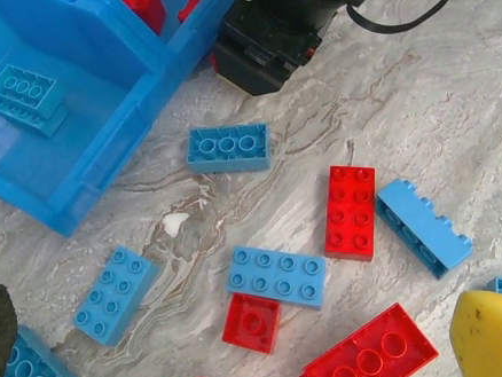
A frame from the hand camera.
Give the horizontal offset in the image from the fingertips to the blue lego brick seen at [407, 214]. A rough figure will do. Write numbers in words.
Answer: right twelve centimetres
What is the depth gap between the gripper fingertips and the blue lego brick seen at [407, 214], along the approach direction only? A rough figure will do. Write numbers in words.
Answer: eighteen centimetres
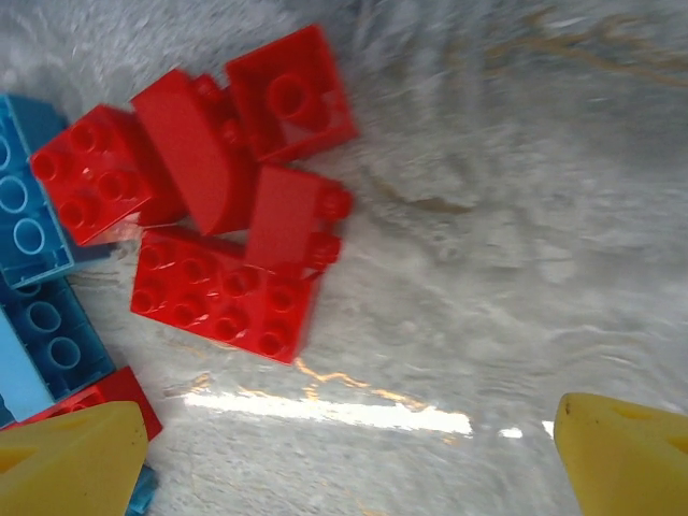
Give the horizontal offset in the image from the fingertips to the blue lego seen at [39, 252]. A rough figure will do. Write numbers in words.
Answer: left eleven centimetres
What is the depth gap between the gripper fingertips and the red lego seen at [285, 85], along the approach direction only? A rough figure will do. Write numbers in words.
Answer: seven centimetres
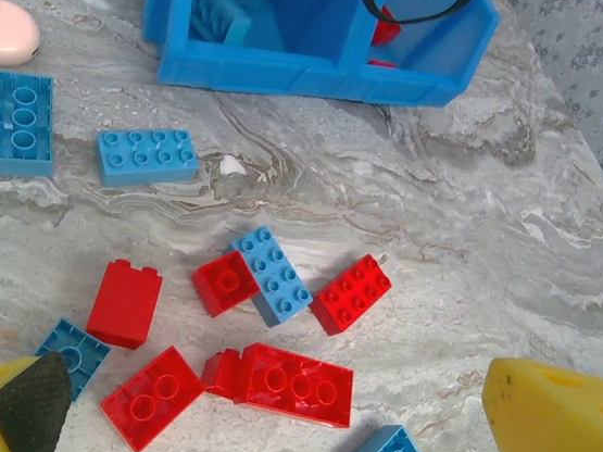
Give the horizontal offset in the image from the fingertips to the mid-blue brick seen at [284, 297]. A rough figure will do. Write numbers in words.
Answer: right one centimetre
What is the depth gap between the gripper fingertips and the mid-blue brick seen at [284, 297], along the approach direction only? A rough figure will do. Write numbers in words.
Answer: seventeen centimetres
